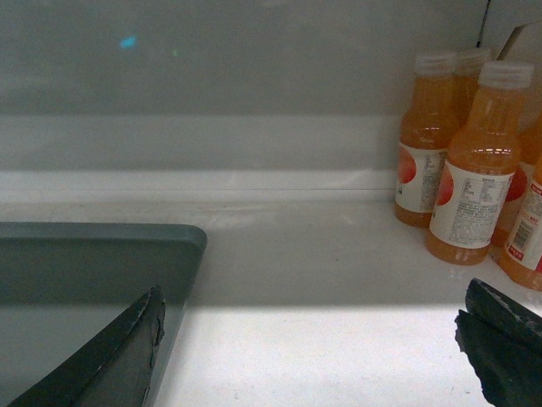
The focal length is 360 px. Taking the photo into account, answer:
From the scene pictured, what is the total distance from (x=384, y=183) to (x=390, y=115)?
0.092 m

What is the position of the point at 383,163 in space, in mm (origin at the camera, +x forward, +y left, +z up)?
(480, -150, 54)

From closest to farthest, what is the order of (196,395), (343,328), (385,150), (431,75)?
(196,395)
(343,328)
(431,75)
(385,150)

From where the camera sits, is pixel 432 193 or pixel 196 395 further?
pixel 432 193

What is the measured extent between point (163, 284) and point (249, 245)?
106mm

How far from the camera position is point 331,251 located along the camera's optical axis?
15.88 inches

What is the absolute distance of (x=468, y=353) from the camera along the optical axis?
95mm

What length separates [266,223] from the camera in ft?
1.504

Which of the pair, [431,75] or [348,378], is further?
[431,75]

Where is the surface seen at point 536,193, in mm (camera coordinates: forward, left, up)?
(321, -240, 9)

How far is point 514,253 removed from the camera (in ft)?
1.153

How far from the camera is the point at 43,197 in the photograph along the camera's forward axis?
0.507m

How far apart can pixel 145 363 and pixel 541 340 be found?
0.089m

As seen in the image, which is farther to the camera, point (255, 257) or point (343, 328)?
point (255, 257)

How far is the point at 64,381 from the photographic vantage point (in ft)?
0.218

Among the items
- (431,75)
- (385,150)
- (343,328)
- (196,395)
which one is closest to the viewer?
(196,395)

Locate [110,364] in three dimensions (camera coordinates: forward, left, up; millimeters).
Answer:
(71, 32, -32)

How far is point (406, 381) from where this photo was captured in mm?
256

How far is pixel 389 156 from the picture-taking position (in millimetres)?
475

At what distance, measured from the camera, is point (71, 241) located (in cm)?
42.1

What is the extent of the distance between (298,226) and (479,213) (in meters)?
0.199

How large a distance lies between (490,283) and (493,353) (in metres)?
0.316

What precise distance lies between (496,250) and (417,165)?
0.123m
